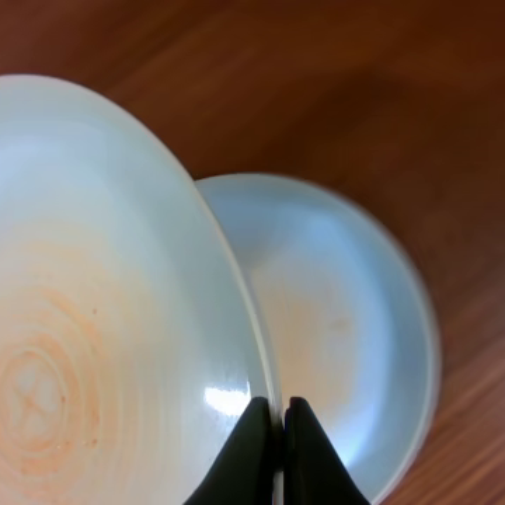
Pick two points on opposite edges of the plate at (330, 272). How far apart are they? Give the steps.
Physical span ≈ 16.7 cm
Edge pixels: (287, 179), (404, 471)
Apparent span = √((404 − 287)² + (471 − 179)²) = 315 px
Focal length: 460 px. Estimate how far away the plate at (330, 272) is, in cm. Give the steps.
Distance from the camera = focal length × physical span ÷ apparent span = 460 × 16.7 ÷ 315 = 24.4 cm
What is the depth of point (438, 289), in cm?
24.6
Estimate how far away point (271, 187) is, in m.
0.25
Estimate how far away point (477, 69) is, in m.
0.26
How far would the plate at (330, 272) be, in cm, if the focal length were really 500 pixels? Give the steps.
Distance from the camera = focal length × physical span ÷ apparent span = 500 × 16.7 ÷ 315 = 26.5 cm
